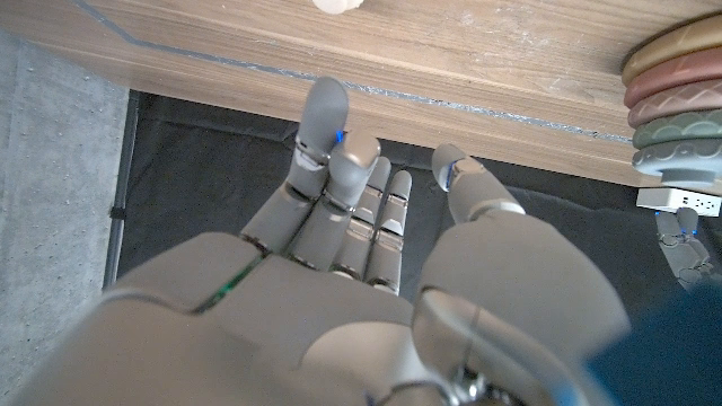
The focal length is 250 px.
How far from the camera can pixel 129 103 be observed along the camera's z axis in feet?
1.935

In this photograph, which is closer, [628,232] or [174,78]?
[174,78]

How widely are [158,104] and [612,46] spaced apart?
78.3cm

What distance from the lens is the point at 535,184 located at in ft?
2.097

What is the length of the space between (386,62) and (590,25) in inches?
6.85

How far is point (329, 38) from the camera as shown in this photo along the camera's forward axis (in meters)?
0.256

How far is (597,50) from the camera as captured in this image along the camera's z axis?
0.210 m

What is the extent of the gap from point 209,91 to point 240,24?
28.4cm

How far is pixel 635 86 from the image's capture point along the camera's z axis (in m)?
0.200

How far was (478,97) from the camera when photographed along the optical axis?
1.064ft

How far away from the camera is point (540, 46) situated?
21.7 cm

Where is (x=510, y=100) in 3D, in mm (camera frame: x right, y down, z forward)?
(185, -130, 320)

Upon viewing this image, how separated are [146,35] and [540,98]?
0.489 metres

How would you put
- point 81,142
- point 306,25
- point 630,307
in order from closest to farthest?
1. point 306,25
2. point 81,142
3. point 630,307

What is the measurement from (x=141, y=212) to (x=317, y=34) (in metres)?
0.619

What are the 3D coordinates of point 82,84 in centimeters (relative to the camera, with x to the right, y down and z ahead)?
(-55.0, -23.0, 49.1)

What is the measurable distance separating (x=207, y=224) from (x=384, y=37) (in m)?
0.560

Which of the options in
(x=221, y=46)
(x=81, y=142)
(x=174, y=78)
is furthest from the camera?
(x=81, y=142)

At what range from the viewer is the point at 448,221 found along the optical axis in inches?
25.10

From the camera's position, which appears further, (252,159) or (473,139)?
(252,159)

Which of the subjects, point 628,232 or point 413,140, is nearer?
point 413,140

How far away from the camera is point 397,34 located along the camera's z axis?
0.232m

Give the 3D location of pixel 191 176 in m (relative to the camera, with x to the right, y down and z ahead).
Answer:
(-0.410, -0.077, 0.593)
